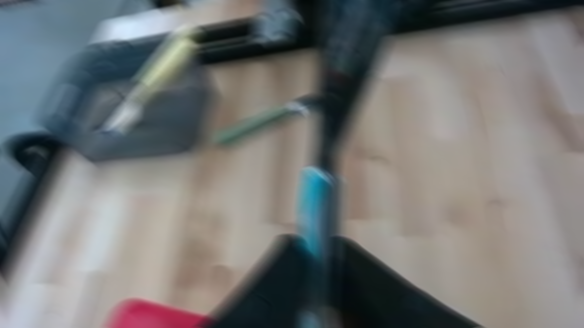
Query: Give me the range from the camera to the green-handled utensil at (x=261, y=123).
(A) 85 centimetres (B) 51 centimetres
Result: (B) 51 centimetres
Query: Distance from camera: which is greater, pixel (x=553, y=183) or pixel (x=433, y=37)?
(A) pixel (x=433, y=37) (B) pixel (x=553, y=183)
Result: (A) pixel (x=433, y=37)
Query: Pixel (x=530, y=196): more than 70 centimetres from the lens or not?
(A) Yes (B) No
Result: (B) No
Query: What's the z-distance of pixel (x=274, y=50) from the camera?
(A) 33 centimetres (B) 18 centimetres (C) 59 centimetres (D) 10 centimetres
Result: (C) 59 centimetres
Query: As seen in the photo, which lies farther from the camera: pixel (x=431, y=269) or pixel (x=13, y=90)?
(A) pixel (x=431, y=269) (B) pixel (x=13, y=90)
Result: (B) pixel (x=13, y=90)
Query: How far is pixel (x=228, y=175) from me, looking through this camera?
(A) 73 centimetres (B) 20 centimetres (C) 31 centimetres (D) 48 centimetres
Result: (D) 48 centimetres
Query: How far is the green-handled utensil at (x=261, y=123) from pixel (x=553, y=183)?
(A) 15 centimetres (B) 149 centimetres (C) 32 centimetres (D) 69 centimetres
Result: (C) 32 centimetres
